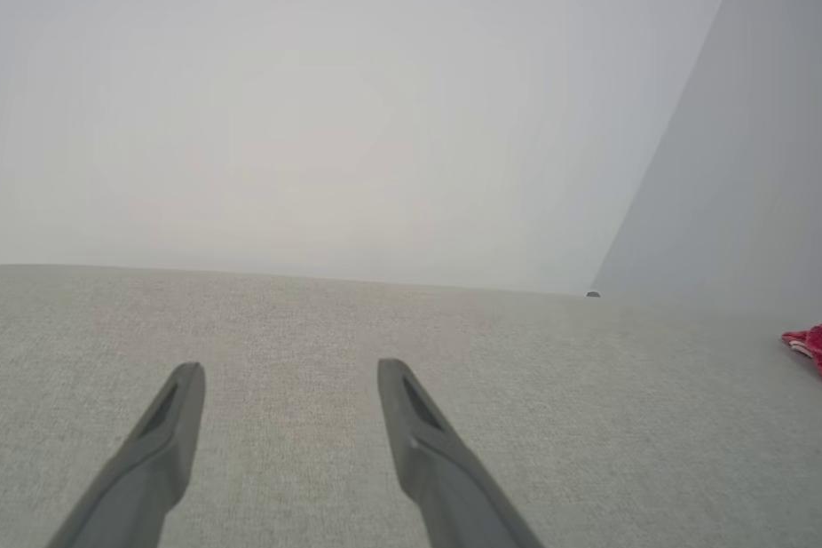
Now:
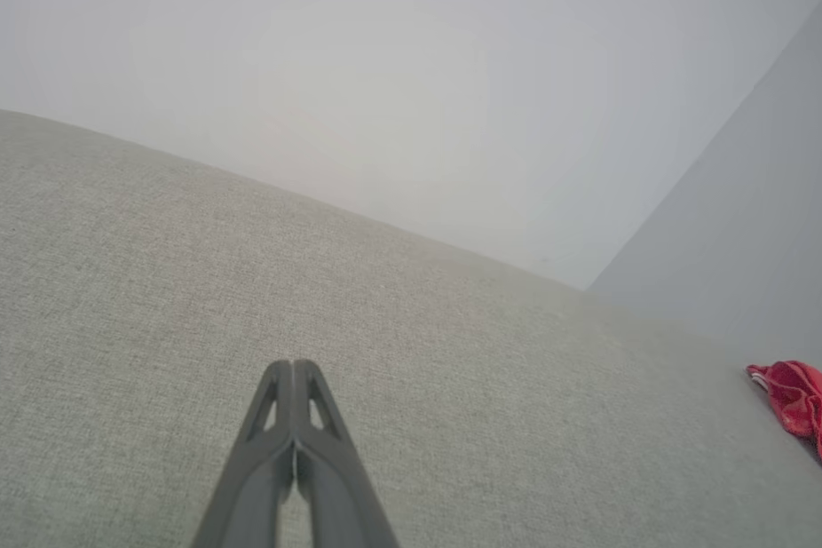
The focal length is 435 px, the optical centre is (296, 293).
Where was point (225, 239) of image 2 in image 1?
[208, 357]
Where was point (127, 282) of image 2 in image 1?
[114, 441]
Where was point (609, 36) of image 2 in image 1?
[537, 47]
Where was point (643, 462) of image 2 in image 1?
[705, 495]
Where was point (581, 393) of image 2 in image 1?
[618, 430]
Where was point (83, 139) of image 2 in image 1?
[54, 281]
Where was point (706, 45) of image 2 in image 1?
[634, 30]
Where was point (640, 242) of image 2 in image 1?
[630, 227]
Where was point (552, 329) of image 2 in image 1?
[567, 359]
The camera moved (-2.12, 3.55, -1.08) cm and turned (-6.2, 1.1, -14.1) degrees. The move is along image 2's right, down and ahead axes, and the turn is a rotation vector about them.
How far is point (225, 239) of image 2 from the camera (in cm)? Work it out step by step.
Match in image 1: (208, 357)
Lens distortion: small
Corrected for the turn = (208, 357) rotated by (6.2, -1.1, 14.1) degrees = (193, 286)
Parallax in y = 286 − 239 = 47 px
Pixels from centre = 286 − 293 = -7 px
Depth = (focal length × move down − pixels from centre × move ahead) / parallax = (435 × 3.55 − (-7) × (-1.08)) / 47 = (1544.25 − 7.56) / 47 = 1536.69 / 47 = 32.7 cm
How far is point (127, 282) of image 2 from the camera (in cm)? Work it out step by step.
Match in image 1: (114, 441)
Lens distortion: small
Corrected for the turn = (114, 441) rotated by (6.2, -1.1, 14.1) degrees = (84, 343)
Parallax in y = 343 − 282 = 61 px
Pixels from centre = 343 − 293 = 50 px
Depth = (focal length × move down − pixels from centre × move ahead) / parallax = (435 × 3.55 − 50 × (-1.08)) / 61 = (1544.25 − (-54)) / 61 = 1598.25 / 61 = 26.2 cm
